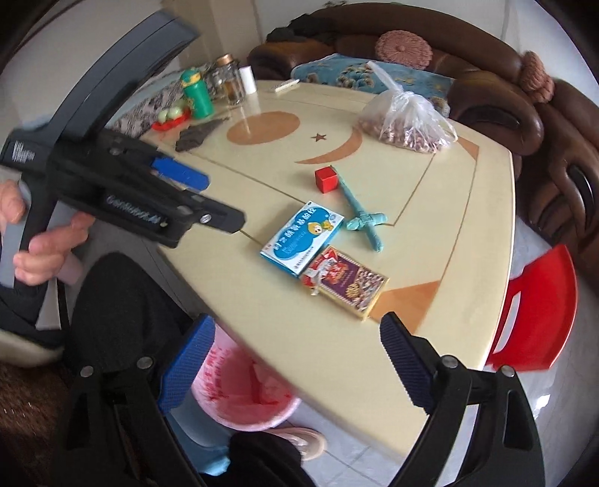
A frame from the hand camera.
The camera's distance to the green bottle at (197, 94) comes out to 59.9 cm.
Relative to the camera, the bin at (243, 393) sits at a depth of 54.6 cm.
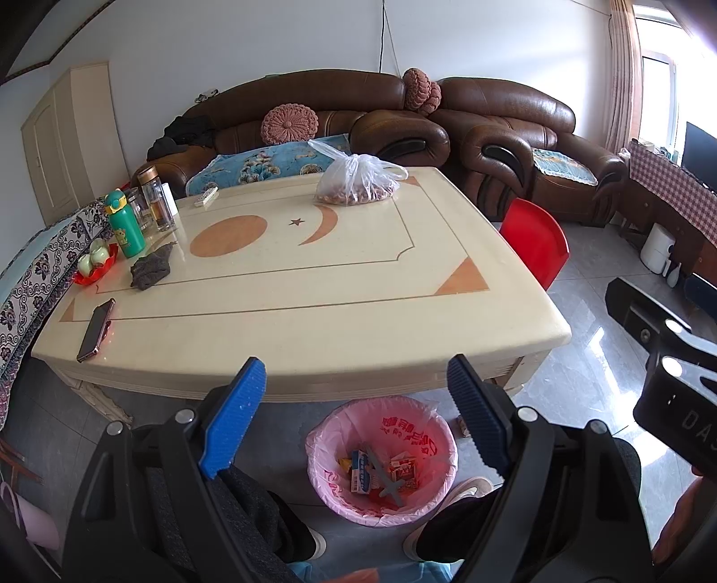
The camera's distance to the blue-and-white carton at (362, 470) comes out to 54.4 cm.
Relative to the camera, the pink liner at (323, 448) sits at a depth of 44.6 cm.
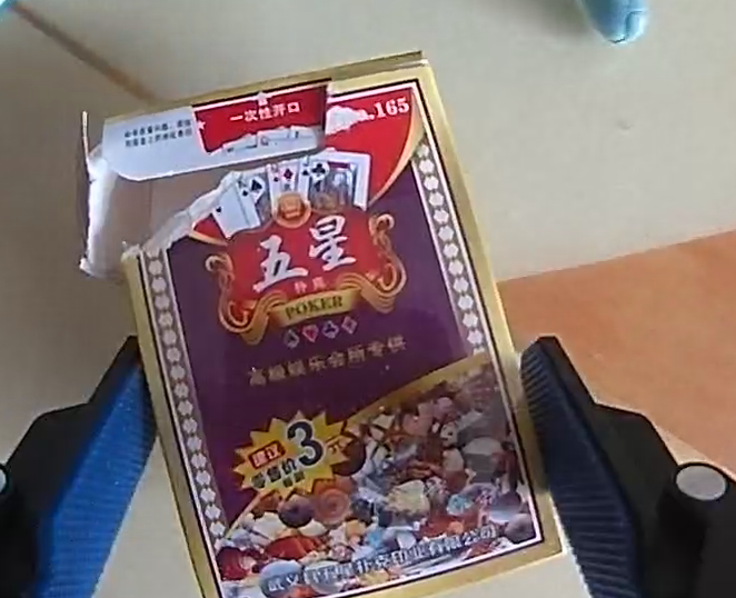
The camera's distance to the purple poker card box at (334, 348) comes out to 10.6 cm.
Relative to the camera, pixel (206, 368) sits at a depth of 10.5 cm.
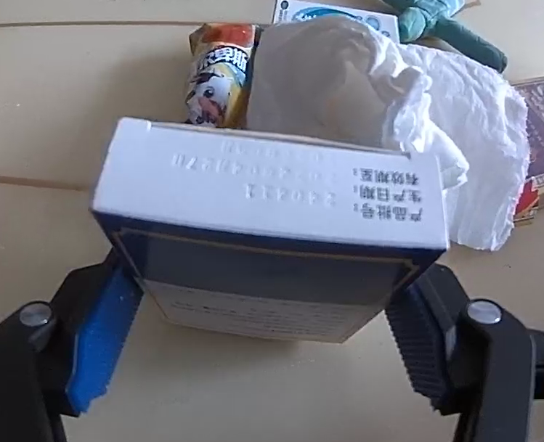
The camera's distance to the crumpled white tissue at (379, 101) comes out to 10.2 cm.
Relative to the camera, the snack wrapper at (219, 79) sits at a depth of 15.8 cm.
